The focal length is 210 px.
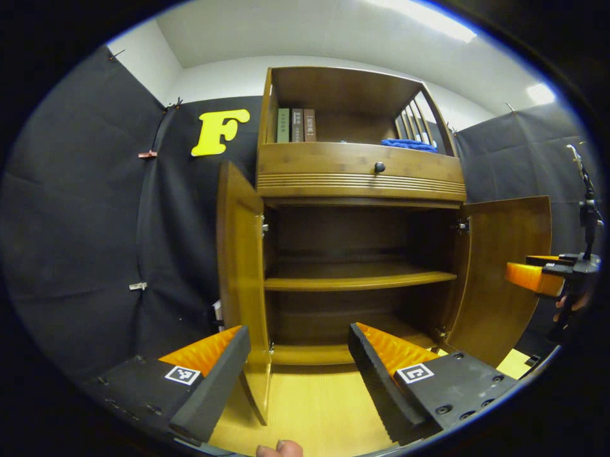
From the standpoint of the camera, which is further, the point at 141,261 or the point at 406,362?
the point at 141,261

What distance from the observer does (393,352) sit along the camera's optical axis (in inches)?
3.46

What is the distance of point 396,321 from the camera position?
2.390ft

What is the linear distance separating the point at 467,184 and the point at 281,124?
4.388 ft

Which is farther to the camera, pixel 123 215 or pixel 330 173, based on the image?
pixel 123 215

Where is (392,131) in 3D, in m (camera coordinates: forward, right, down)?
(0.878, 0.458, -0.572)

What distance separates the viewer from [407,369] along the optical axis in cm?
6.3

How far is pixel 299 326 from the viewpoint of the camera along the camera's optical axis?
2.454 ft

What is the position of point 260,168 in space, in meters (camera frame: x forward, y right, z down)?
(0.462, -0.105, -0.165)

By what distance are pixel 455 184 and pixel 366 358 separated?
0.577m

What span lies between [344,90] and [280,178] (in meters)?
0.593

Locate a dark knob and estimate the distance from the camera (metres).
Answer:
(379, 167), 0.437 metres

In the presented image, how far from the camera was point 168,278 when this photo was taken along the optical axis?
0.839m

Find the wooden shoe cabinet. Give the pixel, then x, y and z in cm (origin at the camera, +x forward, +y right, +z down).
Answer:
(359, 190), at (45.8, 12.8, -10.2)

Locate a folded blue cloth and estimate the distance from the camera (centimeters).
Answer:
(408, 144), 54.7 centimeters

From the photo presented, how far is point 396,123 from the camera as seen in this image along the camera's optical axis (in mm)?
848

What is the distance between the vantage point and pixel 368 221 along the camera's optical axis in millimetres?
876

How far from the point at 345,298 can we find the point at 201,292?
71.1 cm

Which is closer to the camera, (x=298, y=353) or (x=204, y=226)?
(x=298, y=353)

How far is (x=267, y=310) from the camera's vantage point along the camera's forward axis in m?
0.518
